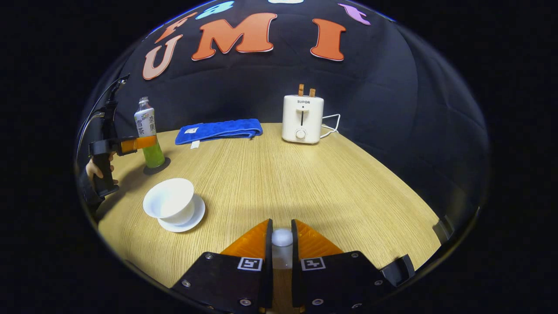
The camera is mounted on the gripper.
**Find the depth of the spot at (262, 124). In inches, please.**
24

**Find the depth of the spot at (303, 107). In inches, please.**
14

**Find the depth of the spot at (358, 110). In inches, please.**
22

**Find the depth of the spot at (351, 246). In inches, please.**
5

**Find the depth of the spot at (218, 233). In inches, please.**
6

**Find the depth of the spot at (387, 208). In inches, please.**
7

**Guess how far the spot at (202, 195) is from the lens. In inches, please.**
8

